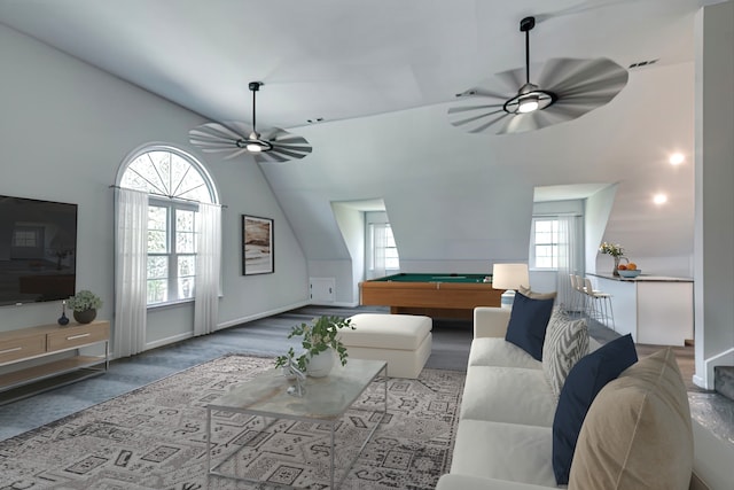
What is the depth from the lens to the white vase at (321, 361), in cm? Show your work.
Edges: (307, 363), (335, 363)
True size across the view: about 17.6 cm
Apparent size = 335 - 307 = 28 px
Focal length: about 380 px
Depth = focal length * true size / apparent size = 380 * 17.6 / 28 = 238.9 cm
